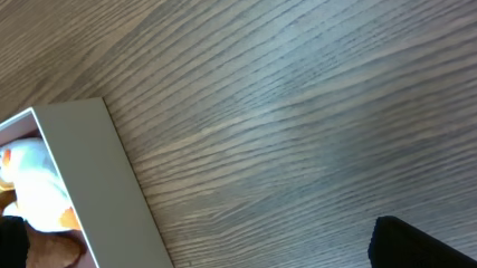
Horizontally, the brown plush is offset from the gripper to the left.
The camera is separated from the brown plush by 0.362m.
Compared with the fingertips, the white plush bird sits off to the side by 0.163m left.
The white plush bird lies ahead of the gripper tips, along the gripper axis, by 0.209m.
